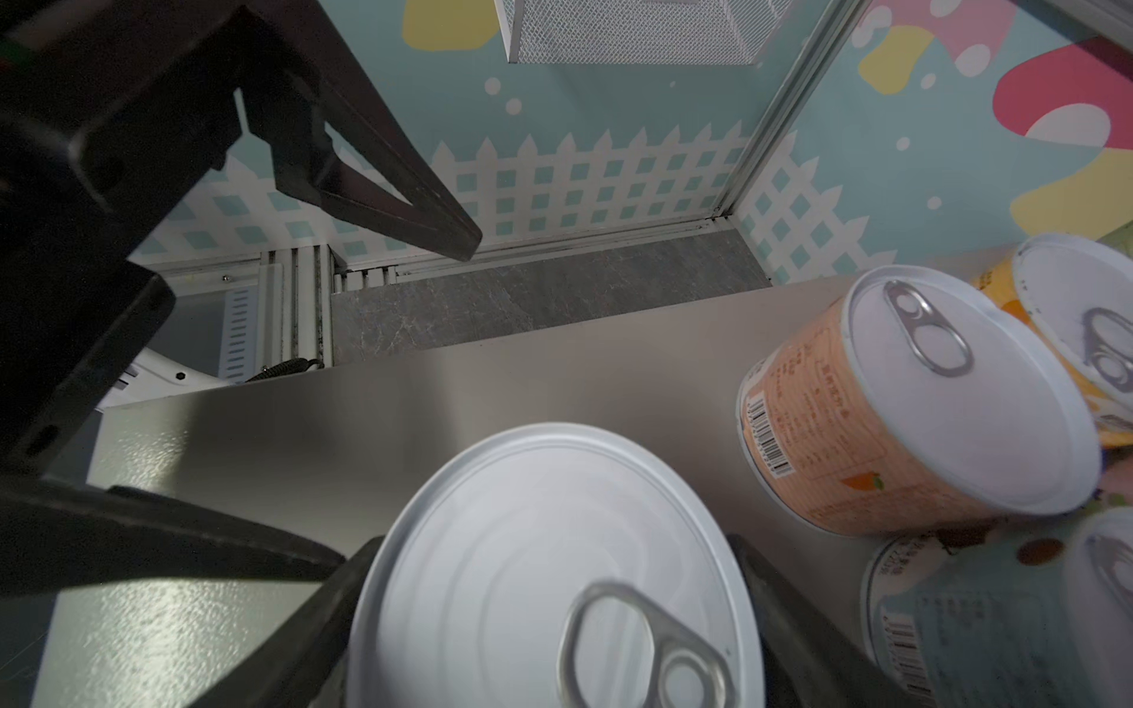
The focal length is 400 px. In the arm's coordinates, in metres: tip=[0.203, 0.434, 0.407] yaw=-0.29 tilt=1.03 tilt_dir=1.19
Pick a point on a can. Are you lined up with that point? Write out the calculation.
Can: pixel (521, 521)
Going straight down, the gripper lands at: (552, 564)
Gap right in the picture: about -0.009 m
Gap up in the picture: about 0.007 m
Picture right, in the arm's axes = (cos(yaw), sin(yaw)) = (cos(-0.29), sin(-0.29)) = (0.958, -0.286)
Picture up, in the arm's axes = (-sin(yaw), cos(yaw)) = (0.286, 0.958)
Move = gap right * picture right + gap up * picture up = -0.009 * (0.958, -0.286) + 0.007 * (0.286, 0.958) = (-0.007, 0.009) m
Goal = tip + move = (0.203, 0.434) + (-0.007, 0.009) = (0.196, 0.443) m
Distance to move = sqrt((-0.007)^2 + 0.009^2) = 0.011 m
Lined up (within 0.02 m)? 0.011 < 0.02, so yes
